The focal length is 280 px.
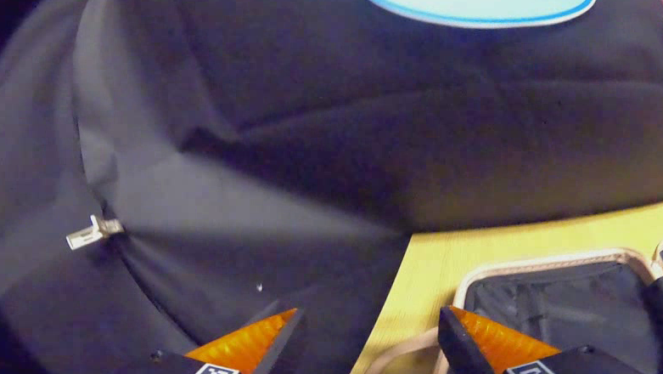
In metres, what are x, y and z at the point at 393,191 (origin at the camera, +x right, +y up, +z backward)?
(0.084, -0.007, -0.370)

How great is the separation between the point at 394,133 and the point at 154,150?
1.135ft

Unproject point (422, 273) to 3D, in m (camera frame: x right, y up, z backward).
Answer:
(0.133, -0.149, -0.380)

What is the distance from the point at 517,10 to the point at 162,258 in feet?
1.830

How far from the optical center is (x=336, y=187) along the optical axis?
1.256ft

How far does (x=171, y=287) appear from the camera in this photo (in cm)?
36.3

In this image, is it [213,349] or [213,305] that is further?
[213,305]

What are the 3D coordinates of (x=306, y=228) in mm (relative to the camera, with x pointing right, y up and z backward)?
(-40, -73, -428)

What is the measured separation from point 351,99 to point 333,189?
158 millimetres

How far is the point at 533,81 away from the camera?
0.192 m

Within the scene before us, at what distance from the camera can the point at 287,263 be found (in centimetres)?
44.3

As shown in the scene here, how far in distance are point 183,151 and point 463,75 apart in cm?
38.1

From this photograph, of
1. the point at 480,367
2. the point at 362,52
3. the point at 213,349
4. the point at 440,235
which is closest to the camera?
the point at 480,367

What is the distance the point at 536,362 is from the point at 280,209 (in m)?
0.385

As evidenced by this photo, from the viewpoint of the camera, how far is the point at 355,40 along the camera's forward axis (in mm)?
229

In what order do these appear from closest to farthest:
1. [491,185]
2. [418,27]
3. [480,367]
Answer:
1. [480,367]
2. [418,27]
3. [491,185]

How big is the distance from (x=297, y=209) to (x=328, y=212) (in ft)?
0.155

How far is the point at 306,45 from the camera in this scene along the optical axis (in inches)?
9.72

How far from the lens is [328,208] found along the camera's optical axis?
41.9 centimetres

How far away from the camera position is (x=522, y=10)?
5.64 inches

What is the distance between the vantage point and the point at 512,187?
30.5cm

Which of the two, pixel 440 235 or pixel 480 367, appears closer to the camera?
pixel 480 367

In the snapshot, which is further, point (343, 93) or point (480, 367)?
point (343, 93)
